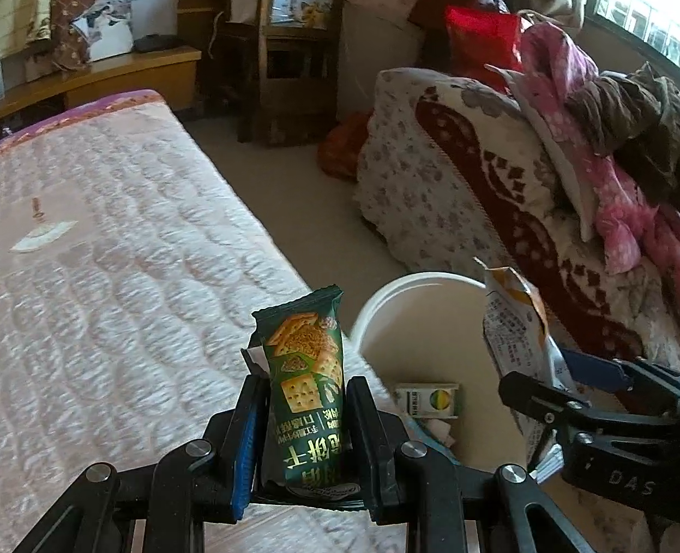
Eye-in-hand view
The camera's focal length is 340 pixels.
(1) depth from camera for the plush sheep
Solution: no plush sheep visible
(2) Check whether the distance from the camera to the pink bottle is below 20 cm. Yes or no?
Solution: not visible
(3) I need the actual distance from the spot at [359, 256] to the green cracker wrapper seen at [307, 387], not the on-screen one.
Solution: 85.5 cm
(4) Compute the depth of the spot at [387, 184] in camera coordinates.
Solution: 86.6 cm
